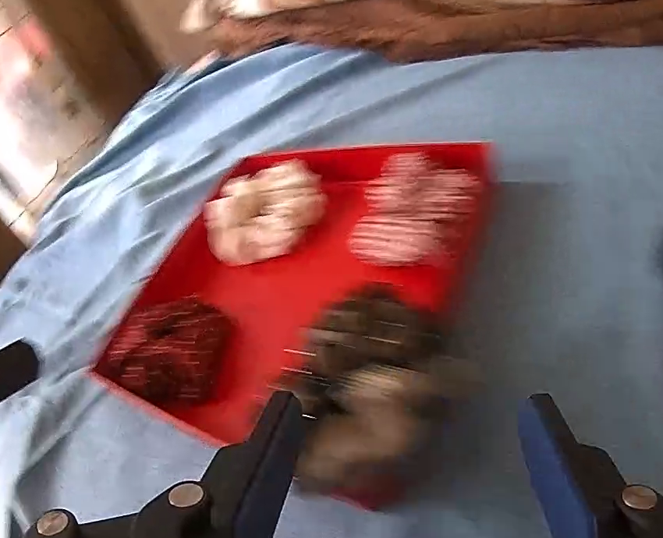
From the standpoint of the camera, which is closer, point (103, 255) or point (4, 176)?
point (103, 255)

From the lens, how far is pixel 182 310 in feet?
1.05

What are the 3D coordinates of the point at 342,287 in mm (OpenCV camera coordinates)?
(7, 12, 310)

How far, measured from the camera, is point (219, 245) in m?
0.36

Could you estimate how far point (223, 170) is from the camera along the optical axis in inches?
18.92

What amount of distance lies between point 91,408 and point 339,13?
0.53 meters

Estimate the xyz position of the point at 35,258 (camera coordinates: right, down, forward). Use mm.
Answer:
(-425, -16, 589)

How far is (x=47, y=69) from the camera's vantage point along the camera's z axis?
0.95 meters

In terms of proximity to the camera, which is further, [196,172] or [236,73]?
[236,73]

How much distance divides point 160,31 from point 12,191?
57.4cm

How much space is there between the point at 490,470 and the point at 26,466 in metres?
0.34

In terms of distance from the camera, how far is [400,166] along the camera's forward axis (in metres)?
0.32

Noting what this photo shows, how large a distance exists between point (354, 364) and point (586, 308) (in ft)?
0.43

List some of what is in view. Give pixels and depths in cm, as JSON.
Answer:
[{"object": "big black-and-grey sheer scrunchie", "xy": [378, 369], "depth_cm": 18.3}]

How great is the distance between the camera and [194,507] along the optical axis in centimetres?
7.3

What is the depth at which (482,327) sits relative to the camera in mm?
250

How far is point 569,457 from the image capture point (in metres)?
0.08

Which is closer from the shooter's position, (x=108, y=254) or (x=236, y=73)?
(x=108, y=254)
